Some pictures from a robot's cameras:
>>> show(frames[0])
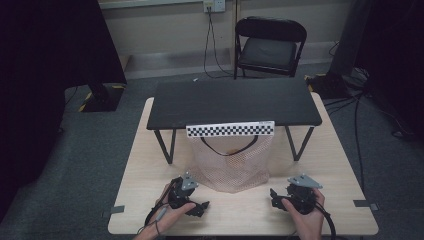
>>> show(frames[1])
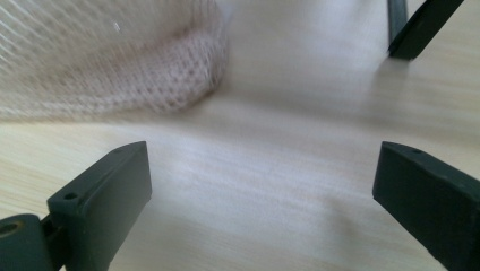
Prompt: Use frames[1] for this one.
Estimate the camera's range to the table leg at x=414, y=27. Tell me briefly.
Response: Its depth is about 5.2 in.

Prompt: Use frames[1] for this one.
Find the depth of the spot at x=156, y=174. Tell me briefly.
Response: Roughly 4.7 in.

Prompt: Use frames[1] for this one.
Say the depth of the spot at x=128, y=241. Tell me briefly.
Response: Around 4.1 in.

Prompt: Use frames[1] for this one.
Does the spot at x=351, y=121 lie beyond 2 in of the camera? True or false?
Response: true

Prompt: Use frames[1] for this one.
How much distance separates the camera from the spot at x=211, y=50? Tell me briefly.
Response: 5.6 in.

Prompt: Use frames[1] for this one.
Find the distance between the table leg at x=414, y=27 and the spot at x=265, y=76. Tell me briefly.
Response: Roughly 3.3 in in a straight line.

